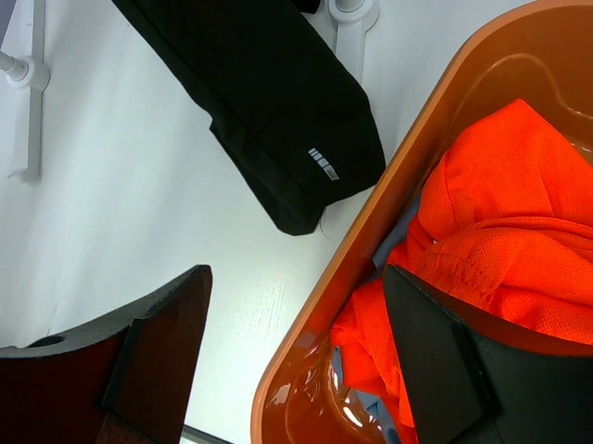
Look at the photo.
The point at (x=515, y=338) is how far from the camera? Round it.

Its depth is about 7 cm.

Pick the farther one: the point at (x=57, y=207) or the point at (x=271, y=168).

I think the point at (x=57, y=207).

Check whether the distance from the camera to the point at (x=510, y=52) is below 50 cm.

yes

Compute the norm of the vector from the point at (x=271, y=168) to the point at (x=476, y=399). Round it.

Just about 24 cm.

